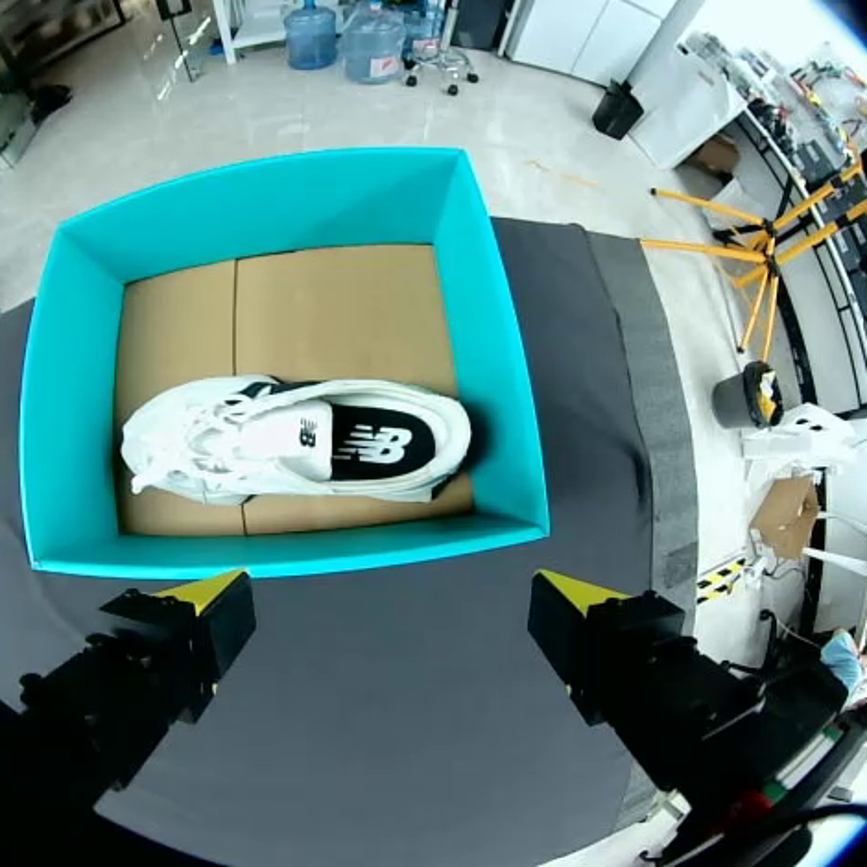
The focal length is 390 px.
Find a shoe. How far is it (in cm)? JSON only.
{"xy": [214, 441], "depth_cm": 25.5}
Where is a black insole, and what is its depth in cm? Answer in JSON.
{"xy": [379, 443], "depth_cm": 30.2}
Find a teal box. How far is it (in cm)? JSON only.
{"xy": [388, 194], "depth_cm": 29.4}
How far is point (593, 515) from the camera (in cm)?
36.4
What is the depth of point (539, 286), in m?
0.390
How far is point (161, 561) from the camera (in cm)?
21.4
